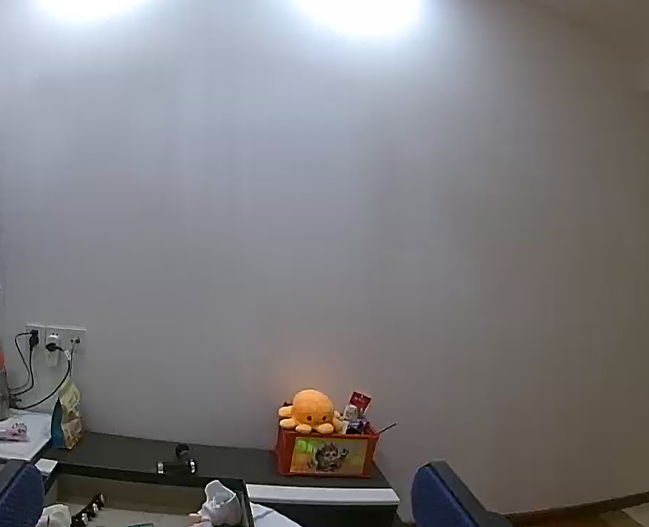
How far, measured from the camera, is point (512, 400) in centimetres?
176.8

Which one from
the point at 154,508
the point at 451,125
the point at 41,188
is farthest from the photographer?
the point at 451,125

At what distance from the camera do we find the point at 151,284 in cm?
144.8

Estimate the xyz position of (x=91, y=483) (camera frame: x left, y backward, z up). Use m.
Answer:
(0.320, -0.499, -0.305)

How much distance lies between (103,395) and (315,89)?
4.566 feet

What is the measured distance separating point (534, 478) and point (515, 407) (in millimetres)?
432

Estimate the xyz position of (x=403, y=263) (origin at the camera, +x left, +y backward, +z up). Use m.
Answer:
(-0.298, -1.654, 0.006)

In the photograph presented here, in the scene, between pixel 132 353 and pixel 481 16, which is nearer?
pixel 132 353

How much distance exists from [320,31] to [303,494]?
66.29 inches

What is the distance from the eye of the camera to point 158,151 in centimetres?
146.4

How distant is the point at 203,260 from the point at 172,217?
0.621 ft

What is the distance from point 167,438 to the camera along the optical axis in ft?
4.744

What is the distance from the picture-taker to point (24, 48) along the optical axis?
135.1 centimetres

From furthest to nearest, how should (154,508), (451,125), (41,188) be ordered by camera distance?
(451,125) → (41,188) → (154,508)

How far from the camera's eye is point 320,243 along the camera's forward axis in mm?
1584

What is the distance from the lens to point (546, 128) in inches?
72.38

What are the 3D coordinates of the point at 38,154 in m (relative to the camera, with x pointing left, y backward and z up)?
(1.024, -1.364, 0.454)

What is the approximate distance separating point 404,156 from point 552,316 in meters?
0.960

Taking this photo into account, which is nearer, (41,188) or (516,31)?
(41,188)

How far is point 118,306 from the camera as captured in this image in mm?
1421

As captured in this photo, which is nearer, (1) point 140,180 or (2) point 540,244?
(1) point 140,180

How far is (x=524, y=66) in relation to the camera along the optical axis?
1829 millimetres

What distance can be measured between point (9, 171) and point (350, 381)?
5.008ft
